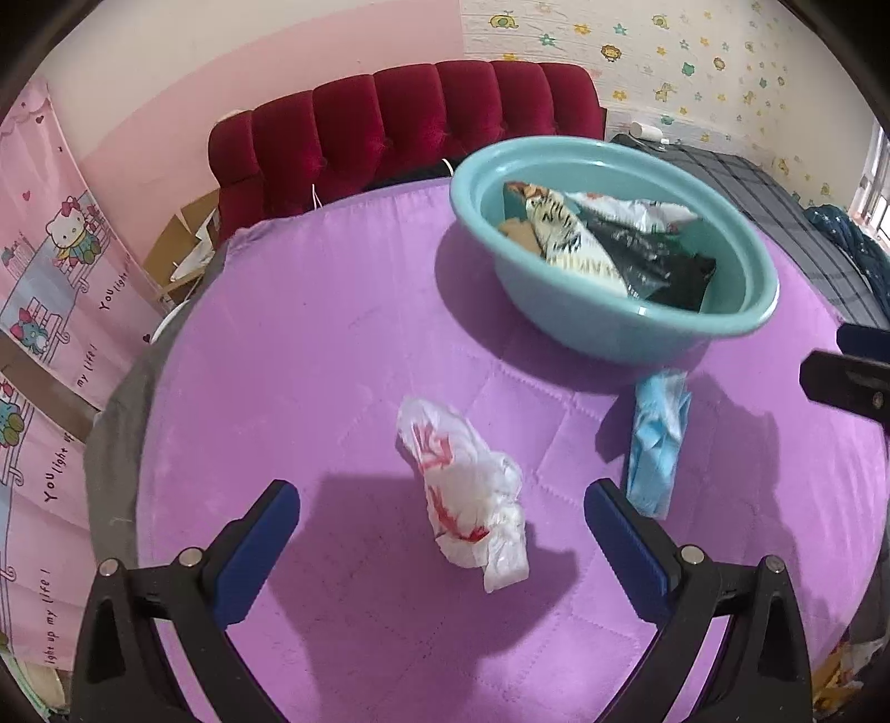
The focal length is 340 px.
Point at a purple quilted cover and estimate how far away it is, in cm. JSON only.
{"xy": [341, 310], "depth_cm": 27.8}
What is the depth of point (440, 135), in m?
0.790
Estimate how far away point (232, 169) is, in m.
0.705
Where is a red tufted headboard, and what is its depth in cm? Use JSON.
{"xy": [347, 134], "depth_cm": 73.5}
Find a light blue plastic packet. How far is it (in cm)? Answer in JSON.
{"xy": [662, 397], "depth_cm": 17.8}
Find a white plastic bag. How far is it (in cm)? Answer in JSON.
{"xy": [477, 518], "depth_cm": 14.9}
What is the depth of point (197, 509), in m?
0.191
